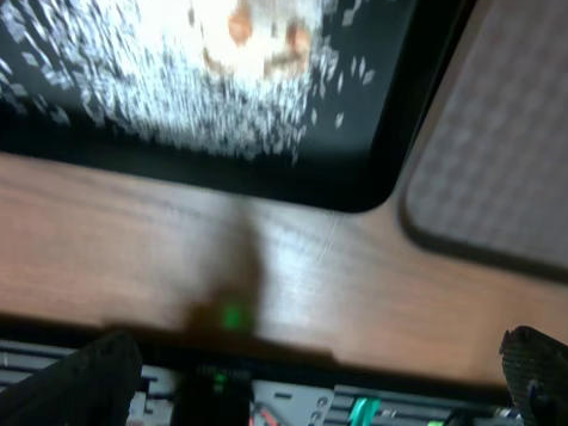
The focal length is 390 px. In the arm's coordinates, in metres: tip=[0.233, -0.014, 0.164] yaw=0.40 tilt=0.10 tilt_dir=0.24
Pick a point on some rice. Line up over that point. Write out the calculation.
Rice: at (172, 68)
Where the gripper would land: (290, 141)
Offset right in the picture ≈ -0.067 m
Offset up in the picture ≈ 0.045 m
Picture right, in the arm's axes = (cos(yaw), sin(yaw)) = (cos(0.40), sin(0.40)) = (0.921, 0.389)
Picture up, in the arm's axes = (-sin(yaw), cos(yaw)) = (-0.389, 0.921)
Move = offset right × picture right + offset up × picture up = -0.067 × (0.921, 0.389) + 0.045 × (-0.389, 0.921) = (-0.079, 0.015) m
Target = tip + move = (0.233, -0.014) + (-0.079, 0.015) = (0.154, 0.001) m
Distance to move = √((-0.079)² + 0.015²) = 0.080 m
Lined up before the move (within 0.02 m)? 0.080 ≥ 0.02, so no
